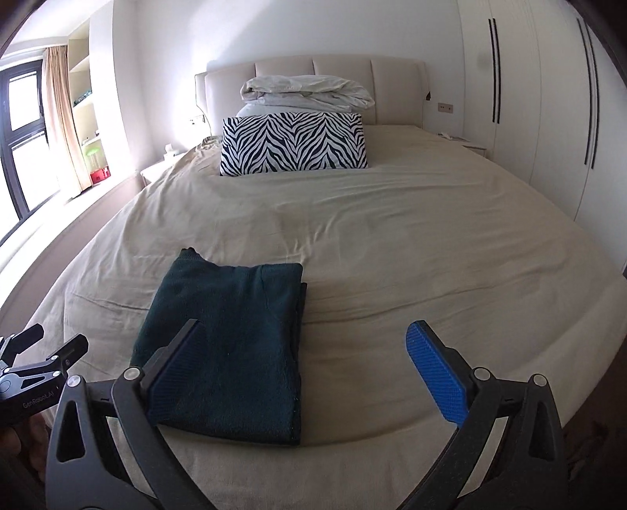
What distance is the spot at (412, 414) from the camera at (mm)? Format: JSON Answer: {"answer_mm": 223}
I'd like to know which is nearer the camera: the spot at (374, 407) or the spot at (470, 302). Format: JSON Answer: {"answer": "spot at (374, 407)"}
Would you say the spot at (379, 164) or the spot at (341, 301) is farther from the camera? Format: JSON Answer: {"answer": "spot at (379, 164)"}
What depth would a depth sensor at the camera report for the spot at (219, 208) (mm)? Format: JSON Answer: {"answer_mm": 687}
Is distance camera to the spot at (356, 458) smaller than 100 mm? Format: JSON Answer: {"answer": false}
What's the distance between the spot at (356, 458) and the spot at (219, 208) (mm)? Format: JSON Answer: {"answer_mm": 688}
